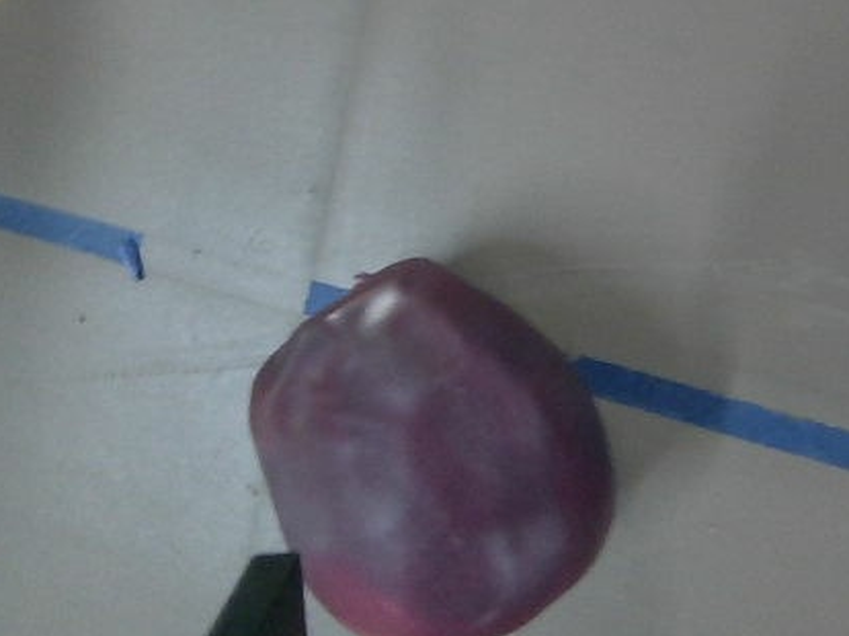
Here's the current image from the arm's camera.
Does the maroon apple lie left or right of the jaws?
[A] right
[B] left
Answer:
B
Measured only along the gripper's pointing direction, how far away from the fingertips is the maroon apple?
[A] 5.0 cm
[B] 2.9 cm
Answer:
A
